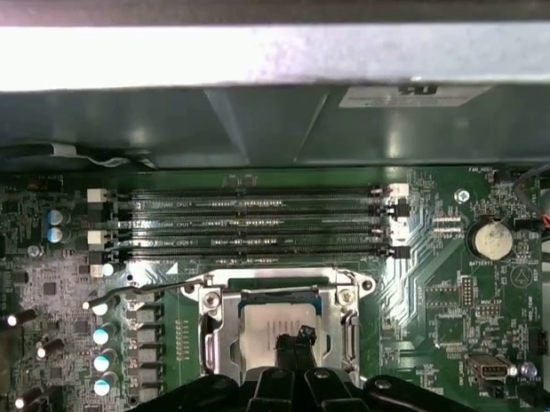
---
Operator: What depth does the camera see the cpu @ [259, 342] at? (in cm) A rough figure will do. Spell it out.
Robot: eighteen centimetres
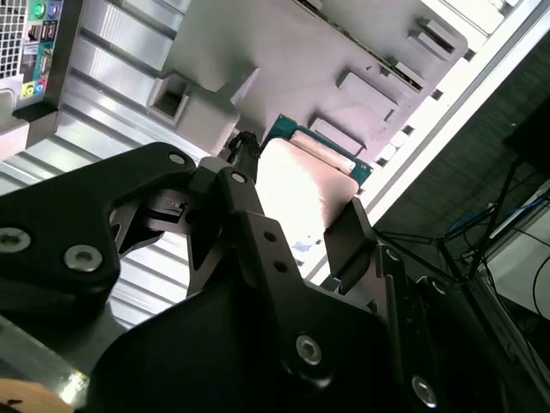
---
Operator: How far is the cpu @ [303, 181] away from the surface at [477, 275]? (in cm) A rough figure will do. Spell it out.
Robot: one hundred twelve centimetres
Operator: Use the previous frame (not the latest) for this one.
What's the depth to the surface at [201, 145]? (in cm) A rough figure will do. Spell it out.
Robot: fifteen centimetres
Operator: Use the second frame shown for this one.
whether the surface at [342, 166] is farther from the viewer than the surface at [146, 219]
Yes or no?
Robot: yes
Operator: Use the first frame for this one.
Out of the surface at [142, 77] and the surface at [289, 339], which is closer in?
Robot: the surface at [142, 77]
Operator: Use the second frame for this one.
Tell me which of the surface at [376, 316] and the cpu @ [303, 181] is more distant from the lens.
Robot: the cpu @ [303, 181]
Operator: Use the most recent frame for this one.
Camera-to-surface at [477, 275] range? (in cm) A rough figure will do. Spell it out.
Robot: one hundred five centimetres
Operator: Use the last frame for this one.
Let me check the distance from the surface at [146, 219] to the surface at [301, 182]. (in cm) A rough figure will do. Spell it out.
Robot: seven centimetres
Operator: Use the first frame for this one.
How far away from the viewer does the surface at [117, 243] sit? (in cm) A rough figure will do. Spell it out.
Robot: eighteen centimetres
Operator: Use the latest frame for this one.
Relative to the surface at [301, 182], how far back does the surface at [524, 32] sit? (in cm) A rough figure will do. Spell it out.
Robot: fourteen centimetres
